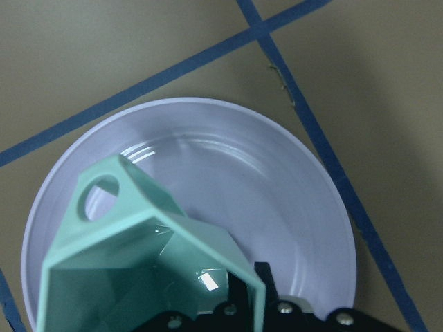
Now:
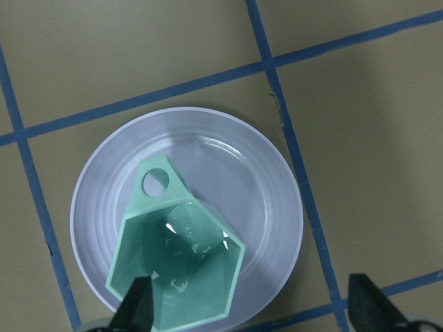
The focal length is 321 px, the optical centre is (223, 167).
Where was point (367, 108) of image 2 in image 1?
[406, 61]
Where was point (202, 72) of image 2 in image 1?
[176, 58]
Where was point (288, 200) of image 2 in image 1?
[324, 204]
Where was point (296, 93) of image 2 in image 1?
[305, 60]
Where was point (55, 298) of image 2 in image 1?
out of view
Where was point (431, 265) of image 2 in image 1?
out of view
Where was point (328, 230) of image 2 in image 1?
[389, 239]
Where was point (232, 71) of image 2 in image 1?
[214, 48]
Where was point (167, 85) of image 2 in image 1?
[134, 82]
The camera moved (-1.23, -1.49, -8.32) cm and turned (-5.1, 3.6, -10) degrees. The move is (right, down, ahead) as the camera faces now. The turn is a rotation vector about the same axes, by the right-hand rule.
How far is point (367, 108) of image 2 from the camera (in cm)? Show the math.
Same point in image 1: (406, 61)
Lens distortion: small
Without the rotation = (406, 61) rotated by (5.1, -3.6, 10) degrees = (403, 65)
Shift in y = 65 − 108 = -43 px
Pixels from centre = 65 − 167 = -102 px
Depth = (focal length × move down − pixels from centre × move ahead) ÷ shift = (321 × (-1.49) − (-102) × (-8.32)) ÷ (-43) = (-478.29 − 848.64) ÷ (-43) = -1326.93 ÷ (-43) = 30.9 cm
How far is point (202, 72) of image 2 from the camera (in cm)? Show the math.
Same point in image 1: (176, 58)
Lens distortion: small
Without the rotation = (176, 58) rotated by (5.1, -3.6, 10) degrees = (176, 15)
Shift in y = 15 − 72 = -57 px
Pixels from centre = 15 − 167 = -152 px
Depth = (focal length × move down − pixels from centre × move ahead) ÷ shift = (321 × (-1.49) − (-152) × (-8.32)) ÷ (-57) = (-478.29 − 1264.64) ÷ (-57) = -1742.93 ÷ (-57) = 30.6 cm
